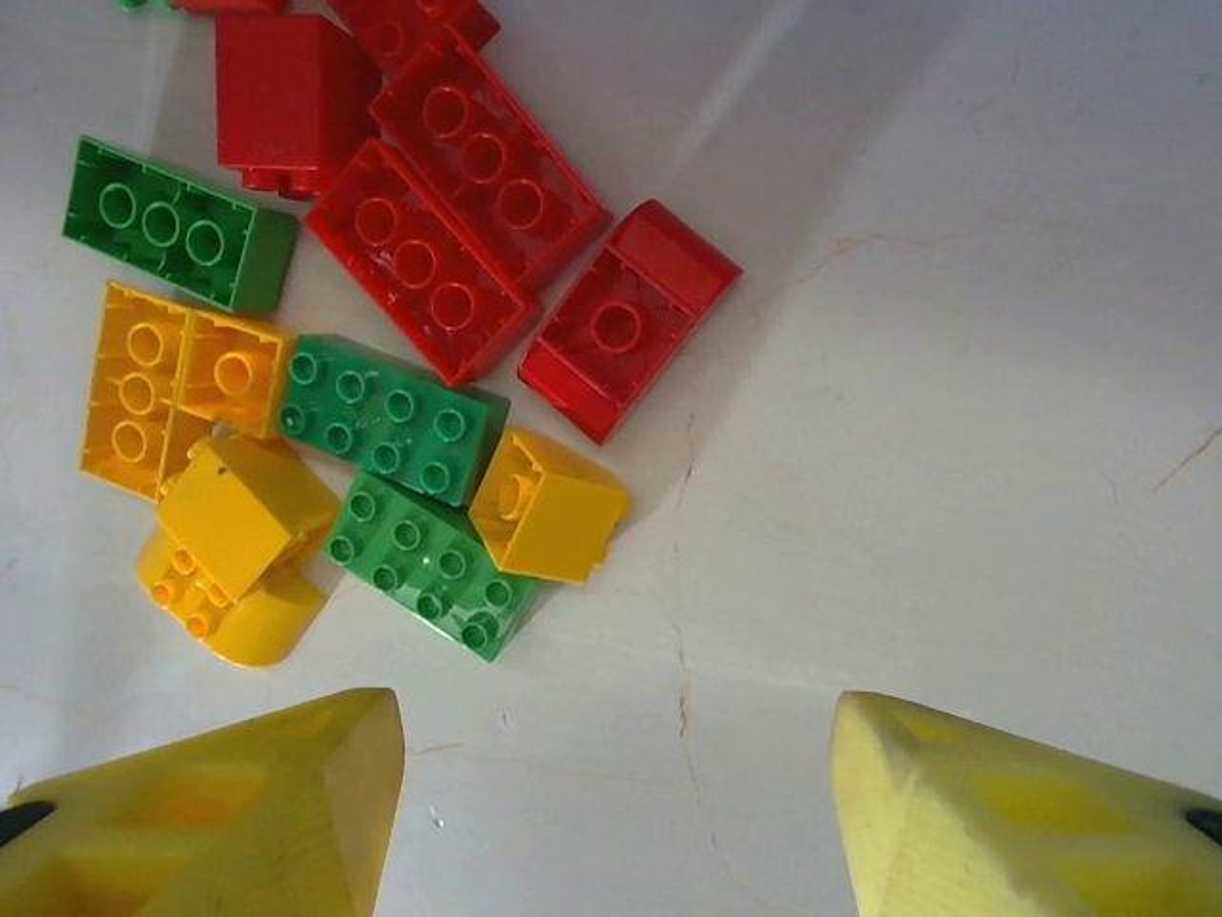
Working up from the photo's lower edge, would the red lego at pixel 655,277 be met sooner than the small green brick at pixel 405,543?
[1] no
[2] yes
1
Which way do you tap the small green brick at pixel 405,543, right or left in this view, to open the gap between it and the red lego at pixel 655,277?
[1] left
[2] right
1
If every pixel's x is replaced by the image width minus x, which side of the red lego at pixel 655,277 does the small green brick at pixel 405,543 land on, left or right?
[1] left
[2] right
2
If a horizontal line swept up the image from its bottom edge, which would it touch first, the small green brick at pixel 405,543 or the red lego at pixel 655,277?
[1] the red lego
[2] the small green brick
2
